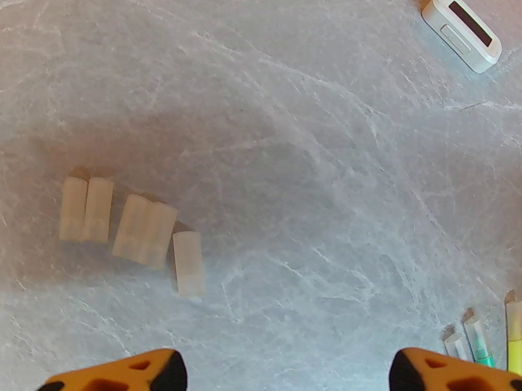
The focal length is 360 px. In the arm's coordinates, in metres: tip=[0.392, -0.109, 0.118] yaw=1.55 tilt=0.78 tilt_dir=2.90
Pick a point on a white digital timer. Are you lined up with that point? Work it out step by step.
White digital timer: pixel (447, 14)
Where the gripper would land if lowered straight down: (220, 318)
Error right in the image ~ 0.197 m
Error up in the image ~ 0.255 m
Image right, in the arm's axes = (cos(yaw), sin(yaw)) = (cos(1.55), sin(1.55)) = (0.021, 1.000)
Image up, in the arm's axes = (-sin(yaw), cos(yaw)) = (-1.000, 0.021)
Move = error right * image right + error up * image up = 0.197 * (0.021, 1.000) + 0.255 * (-1.000, 0.021) = (-0.251, 0.202) m
Target = tip + move = (0.392, -0.109) + (-0.251, 0.202) = (0.141, 0.093) m
Distance to move = sqrt((-0.251)**2 + 0.202**2) = 0.322 m
Lined up (within 0.02 m)? 0.322 >= 0.02, so no
